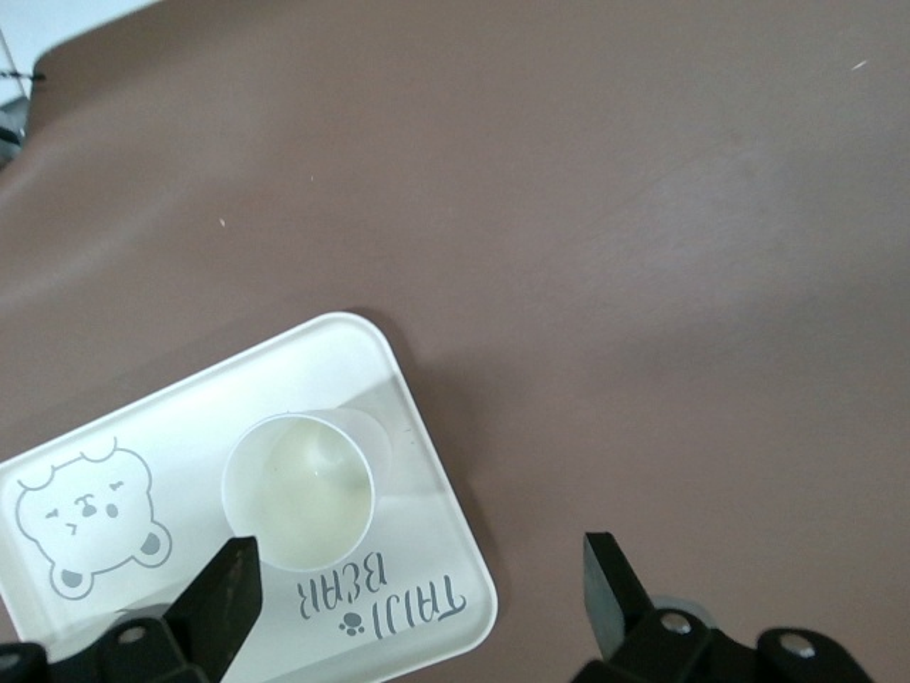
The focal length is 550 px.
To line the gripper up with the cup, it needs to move 8.4 cm to the left.
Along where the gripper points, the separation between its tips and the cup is 17.9 cm.
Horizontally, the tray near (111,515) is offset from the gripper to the left.
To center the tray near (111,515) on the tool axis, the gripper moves 21.8 cm to the left and 7.7 cm down.
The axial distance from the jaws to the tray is 19.4 cm.
